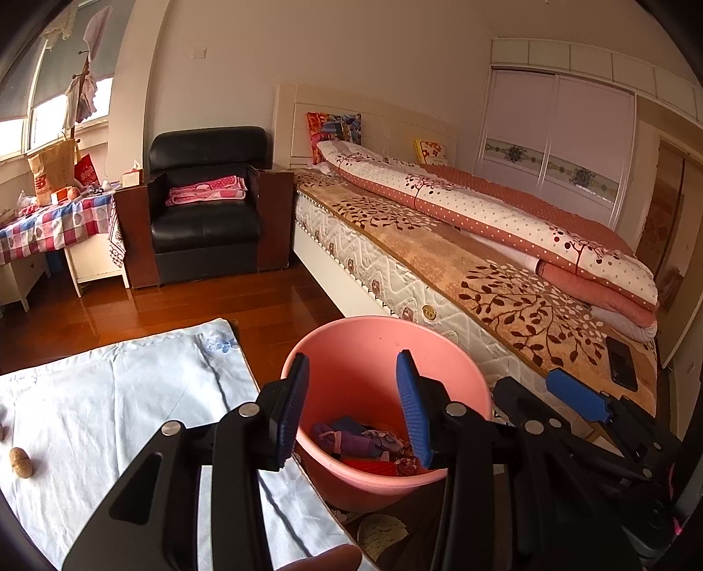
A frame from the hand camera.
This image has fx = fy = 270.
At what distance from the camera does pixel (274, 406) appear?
83 millimeters.
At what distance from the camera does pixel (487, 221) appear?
693 millimeters.
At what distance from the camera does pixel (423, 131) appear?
2039 millimeters.
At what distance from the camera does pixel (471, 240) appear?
774 millimeters.
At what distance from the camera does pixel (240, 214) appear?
1211 millimeters.
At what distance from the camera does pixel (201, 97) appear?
1256 millimeters.
